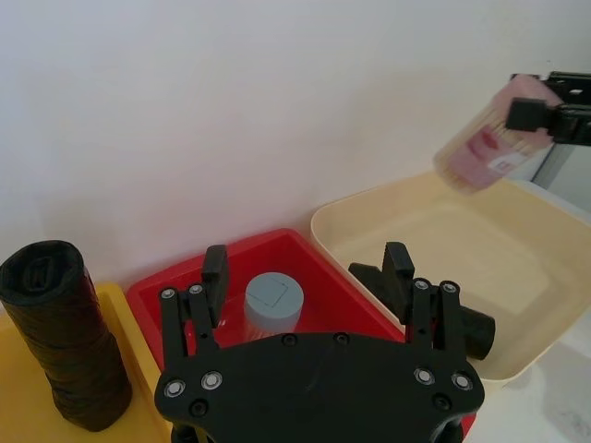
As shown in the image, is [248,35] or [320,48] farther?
[320,48]

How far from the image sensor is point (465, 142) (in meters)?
0.25

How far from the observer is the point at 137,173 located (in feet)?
0.89

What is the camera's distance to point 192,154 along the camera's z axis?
0.957 ft

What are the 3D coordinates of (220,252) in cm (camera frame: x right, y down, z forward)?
(-3.4, 1.4, 16.6)

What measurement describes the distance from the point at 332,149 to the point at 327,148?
0.01m

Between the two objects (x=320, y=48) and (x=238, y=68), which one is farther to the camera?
(x=320, y=48)

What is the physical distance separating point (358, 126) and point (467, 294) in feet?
0.92

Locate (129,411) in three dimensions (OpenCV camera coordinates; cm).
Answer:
(-13.4, 15.3, 29.2)

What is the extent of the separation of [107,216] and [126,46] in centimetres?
12.2

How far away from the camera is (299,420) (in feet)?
0.30

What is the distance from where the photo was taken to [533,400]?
394 mm

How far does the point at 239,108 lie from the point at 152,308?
0.19 metres

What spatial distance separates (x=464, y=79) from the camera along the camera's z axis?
477 millimetres

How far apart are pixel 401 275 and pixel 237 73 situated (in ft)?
0.67

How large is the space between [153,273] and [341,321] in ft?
0.61

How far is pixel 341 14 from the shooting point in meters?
0.31

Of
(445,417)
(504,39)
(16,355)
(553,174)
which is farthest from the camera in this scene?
(553,174)

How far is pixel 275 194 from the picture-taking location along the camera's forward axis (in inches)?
15.00

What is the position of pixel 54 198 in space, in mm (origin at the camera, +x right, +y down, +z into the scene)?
(-160, -16, 241)

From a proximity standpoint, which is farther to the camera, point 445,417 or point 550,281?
point 550,281

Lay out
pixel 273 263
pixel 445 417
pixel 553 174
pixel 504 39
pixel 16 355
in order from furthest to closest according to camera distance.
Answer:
pixel 553 174 → pixel 504 39 → pixel 273 263 → pixel 16 355 → pixel 445 417

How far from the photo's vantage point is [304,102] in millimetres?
337
